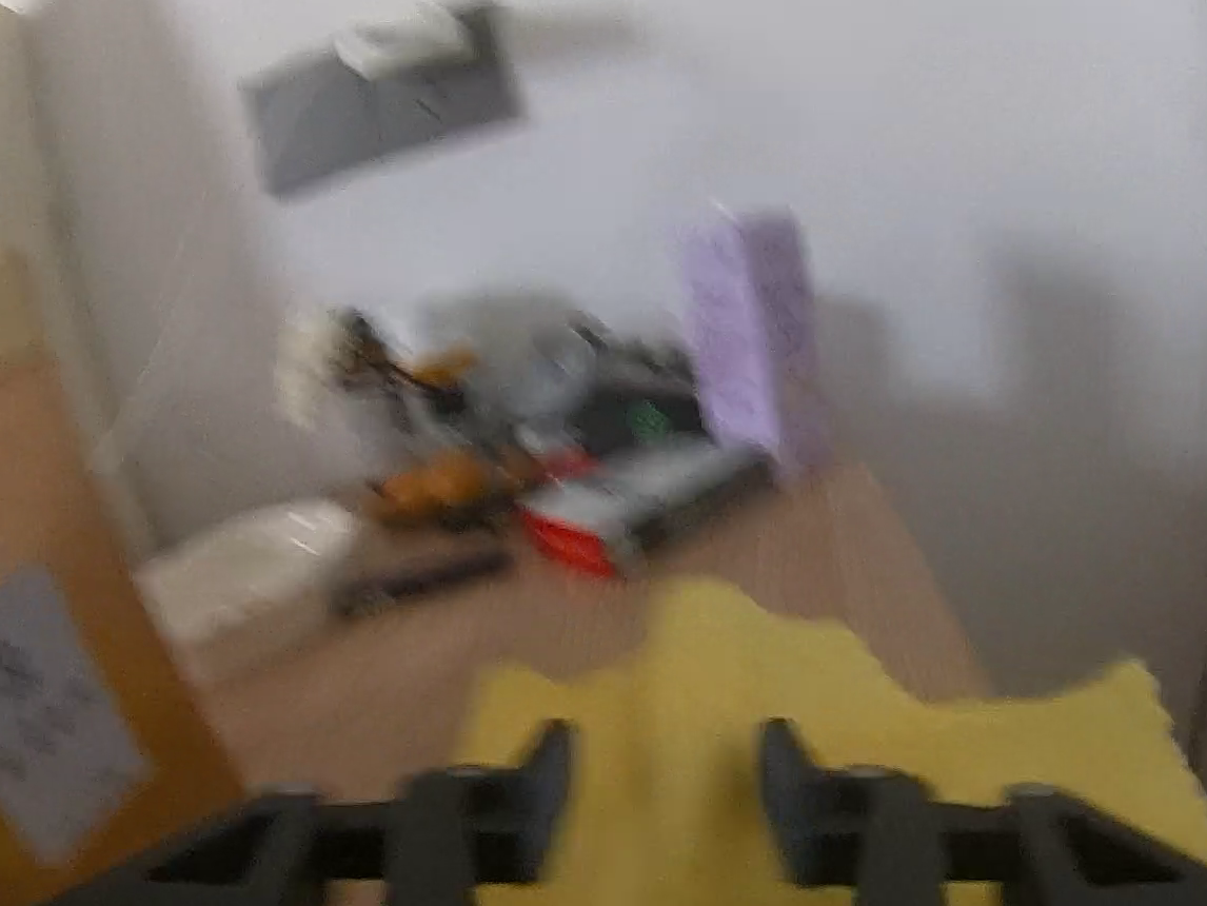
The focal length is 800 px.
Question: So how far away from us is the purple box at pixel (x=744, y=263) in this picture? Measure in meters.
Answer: Roughly 0.295 m.

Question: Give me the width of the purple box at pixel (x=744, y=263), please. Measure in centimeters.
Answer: Roughly 5.2 cm.

